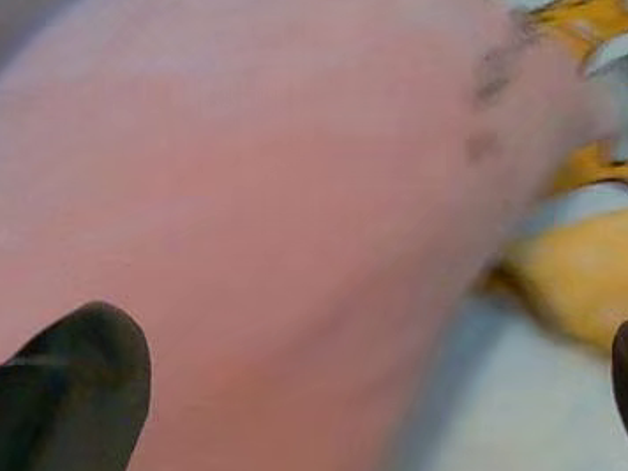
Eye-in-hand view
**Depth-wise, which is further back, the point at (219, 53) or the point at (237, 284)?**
point at (219, 53)

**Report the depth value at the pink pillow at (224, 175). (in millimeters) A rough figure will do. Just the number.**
221

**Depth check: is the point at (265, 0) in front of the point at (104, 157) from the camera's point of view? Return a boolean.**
False

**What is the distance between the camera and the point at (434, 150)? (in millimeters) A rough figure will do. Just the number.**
250

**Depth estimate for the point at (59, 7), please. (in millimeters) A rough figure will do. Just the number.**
264

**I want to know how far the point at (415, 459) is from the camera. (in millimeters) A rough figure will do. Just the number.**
260

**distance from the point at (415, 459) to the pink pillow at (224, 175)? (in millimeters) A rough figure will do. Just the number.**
125

